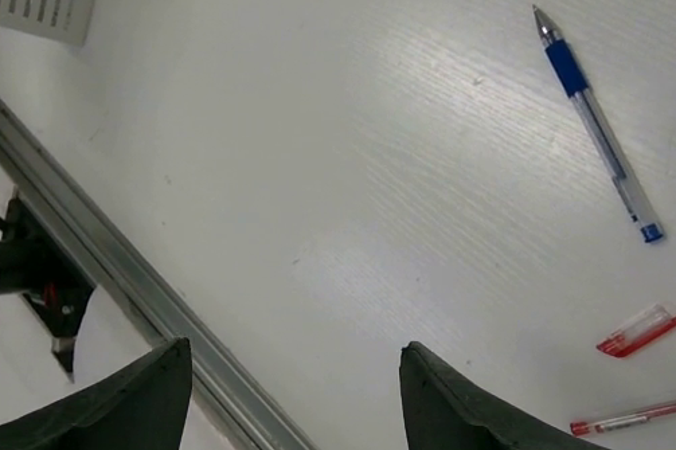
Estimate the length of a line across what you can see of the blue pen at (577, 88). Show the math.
Real span ≈ 13.7 cm
Opposite edges: (535, 5), (655, 241)
Span in the image = √((655 - 535)² + (241 - 5)²) = 265 px
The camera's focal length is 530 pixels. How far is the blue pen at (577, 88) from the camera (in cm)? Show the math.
Depth = focal length × real span / span in the image = 530 × 13.7 / 265 = 27.4 cm
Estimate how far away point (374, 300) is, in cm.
35.9
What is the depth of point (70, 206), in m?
0.591
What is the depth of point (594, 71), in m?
0.265
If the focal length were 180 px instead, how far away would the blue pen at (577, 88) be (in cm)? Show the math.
Depth = focal length × real span / span in the image = 180 × 13.7 / 265 = 9.3 cm
